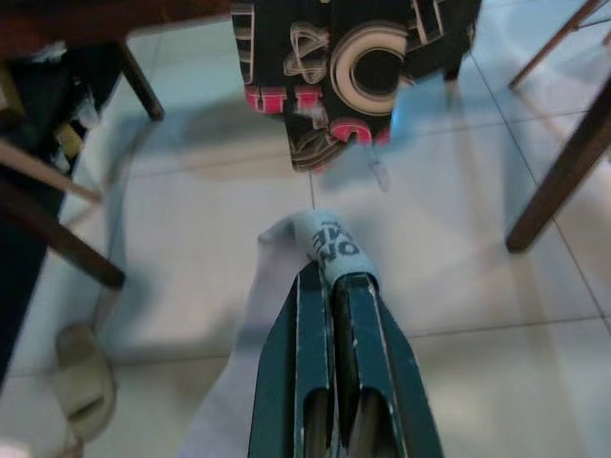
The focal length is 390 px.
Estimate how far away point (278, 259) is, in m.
0.133
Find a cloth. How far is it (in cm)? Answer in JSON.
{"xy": [327, 246], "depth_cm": 9.6}
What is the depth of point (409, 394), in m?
0.066
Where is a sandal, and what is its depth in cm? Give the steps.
Pixel: (82, 381)
Edges: (72, 324), (95, 437)
Size in the image = sqrt((95 - 72)**2 + (437 - 324)**2) = 115 px
True size ~ 25.6 cm
Depth = focal length * true size / size in the image = 390 * 25.6 / 115 = 86.8 cm
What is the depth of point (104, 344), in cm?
88.4
